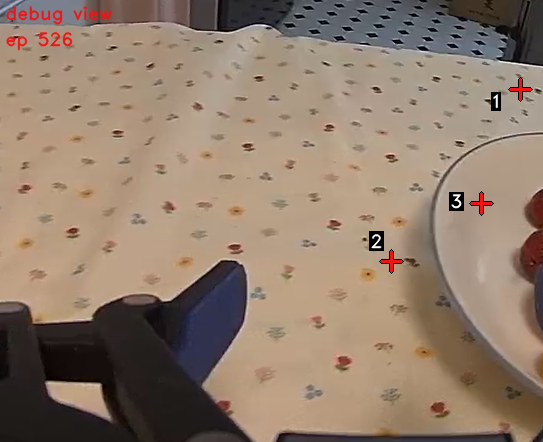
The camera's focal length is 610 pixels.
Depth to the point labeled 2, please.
30.5 cm
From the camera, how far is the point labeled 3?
30.7 cm
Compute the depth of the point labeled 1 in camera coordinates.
45.3 cm
